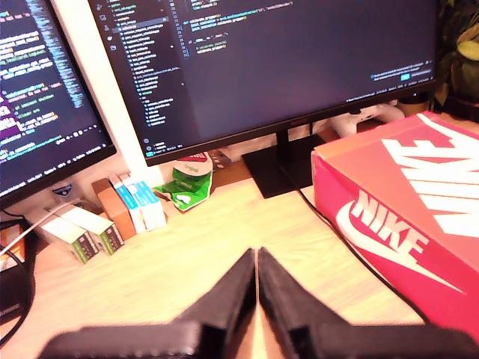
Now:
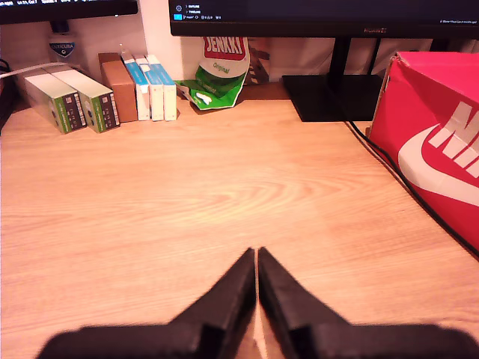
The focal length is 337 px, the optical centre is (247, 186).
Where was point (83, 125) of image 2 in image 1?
[96, 252]
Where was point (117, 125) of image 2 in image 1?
[122, 244]
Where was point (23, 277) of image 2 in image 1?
out of view
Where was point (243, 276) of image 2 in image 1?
on the gripper
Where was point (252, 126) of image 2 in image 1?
[226, 214]
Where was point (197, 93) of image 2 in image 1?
[178, 196]
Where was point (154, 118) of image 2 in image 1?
[149, 228]
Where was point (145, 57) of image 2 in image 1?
[129, 176]
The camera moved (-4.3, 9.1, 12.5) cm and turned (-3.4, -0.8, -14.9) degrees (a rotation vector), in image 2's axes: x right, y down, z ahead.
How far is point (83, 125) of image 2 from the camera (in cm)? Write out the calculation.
Same point in image 1: (96, 252)
Lens distortion: small
With the camera's turn undone = (96, 252) rotated by (3.4, 0.8, 14.9) degrees = (93, 192)
Shift in y = 192 - 125 = 67 px
Pixels from centre = 192 - 186 = 6 px
Depth = (focal length * move down - pixels from centre * move ahead) / shift = (337 * 9.1 - 6 * 12.5) / 67 = (3066.7 - 75) / 67 = 2991.7 / 67 = 44.7 cm
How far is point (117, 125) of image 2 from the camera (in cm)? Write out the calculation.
Same point in image 1: (122, 244)
Lens distortion: small
With the camera's turn undone = (122, 244) rotated by (3.4, 0.8, 14.9) degrees = (120, 191)
Shift in y = 191 - 125 = 66 px
Pixels from centre = 191 - 186 = 5 px
Depth = (focal length * move down - pixels from centre * move ahead) / shift = (337 * 9.1 - 5 * 12.5) / 66 = (3066.7 - 62.5) / 66 = 3004.2 / 66 = 45.5 cm
